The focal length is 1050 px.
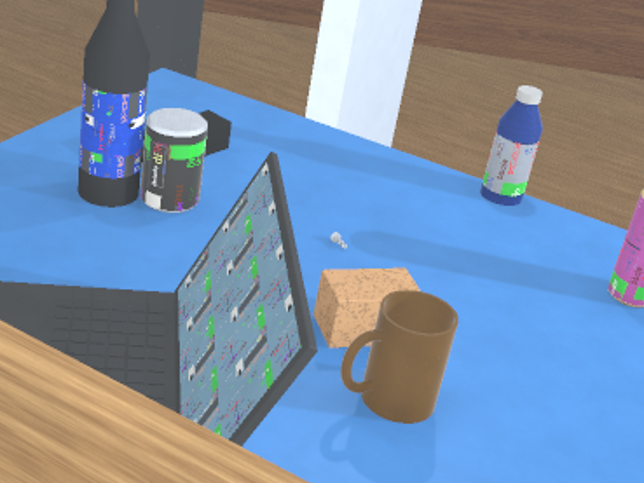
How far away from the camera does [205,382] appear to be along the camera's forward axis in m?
0.914

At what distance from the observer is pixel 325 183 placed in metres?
1.397

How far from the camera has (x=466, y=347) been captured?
1.130 m

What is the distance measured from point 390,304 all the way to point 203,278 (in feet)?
0.607

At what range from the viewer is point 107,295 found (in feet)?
3.545

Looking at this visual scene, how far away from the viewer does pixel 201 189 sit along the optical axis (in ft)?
4.372

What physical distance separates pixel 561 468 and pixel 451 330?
0.161 metres

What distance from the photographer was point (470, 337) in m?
1.147

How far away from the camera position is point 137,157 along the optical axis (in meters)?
1.247

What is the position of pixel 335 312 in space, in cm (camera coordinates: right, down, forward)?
(1.3, 7.2, 106.6)

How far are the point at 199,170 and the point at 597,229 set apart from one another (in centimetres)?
52.2

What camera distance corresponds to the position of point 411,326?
1.034 metres

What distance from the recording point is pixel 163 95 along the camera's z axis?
5.133ft

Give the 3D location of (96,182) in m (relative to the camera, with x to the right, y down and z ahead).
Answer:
(-0.269, -0.071, 1.241)

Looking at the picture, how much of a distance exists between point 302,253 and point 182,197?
0.161 meters

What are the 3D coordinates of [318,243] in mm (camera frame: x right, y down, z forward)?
(-5, 2, 1264)
